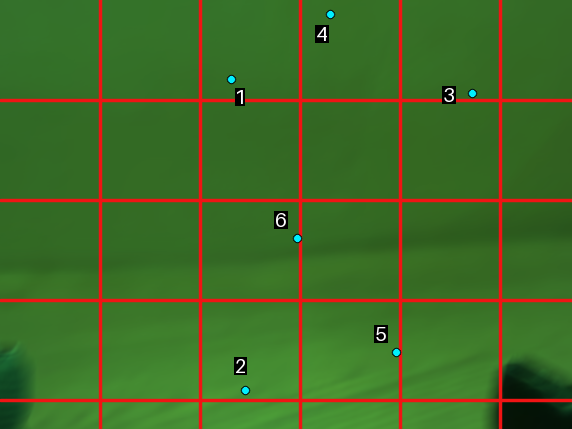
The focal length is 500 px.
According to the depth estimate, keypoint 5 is 22.0 in from the camera.
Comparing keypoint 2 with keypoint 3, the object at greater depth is keypoint 3.
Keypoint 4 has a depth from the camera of 22.8 in.
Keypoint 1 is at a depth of 22.8 in.
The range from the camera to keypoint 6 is 28.9 in.
